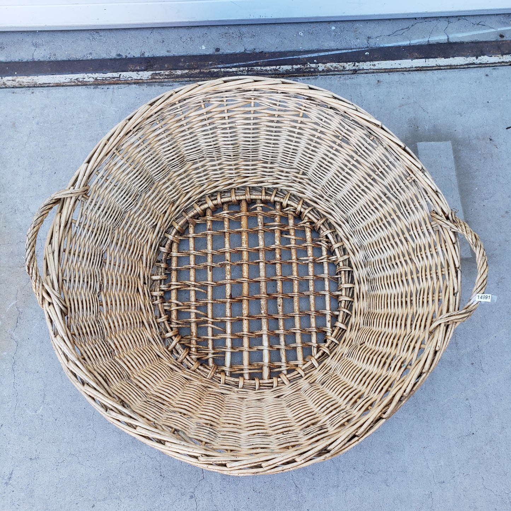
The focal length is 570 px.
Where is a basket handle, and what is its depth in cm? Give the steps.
Location: (479, 262)
Endpoints: (452, 211), (465, 319)
Apparent size = sqrt((465 - 452)^2 + (319 - 211)^2) = 109 px
Real size ≈ 15.4 cm
Depth = focal length * real size / apparent size = 570 * 15.4 / 109 = 80.5 cm
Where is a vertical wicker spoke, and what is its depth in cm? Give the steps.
Location: (245, 286)
Endpoints: (244, 201), (247, 377)
Apparent size = sqrt((247 - 244)^2 + (377 - 201)^2) = 176 px
Real size ≈ 31.3 cm
Depth = focal length * real size / apparent size = 570 * 31.3 / 176 = 101.4 cm
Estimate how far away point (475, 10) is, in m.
1.123
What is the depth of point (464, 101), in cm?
111.0
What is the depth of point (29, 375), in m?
1.032
